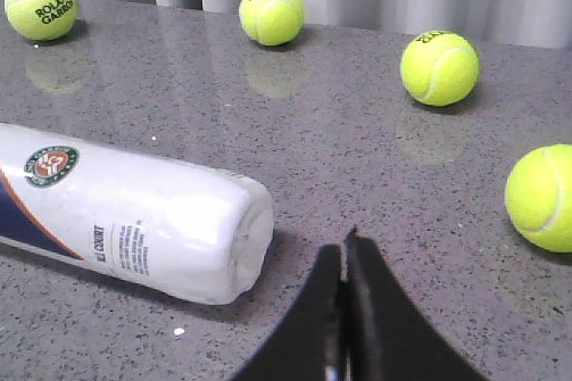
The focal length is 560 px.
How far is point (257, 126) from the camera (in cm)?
47.0
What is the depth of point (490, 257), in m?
0.34
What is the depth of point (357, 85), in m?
0.53
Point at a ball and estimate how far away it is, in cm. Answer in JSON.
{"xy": [562, 189], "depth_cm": 32.4}
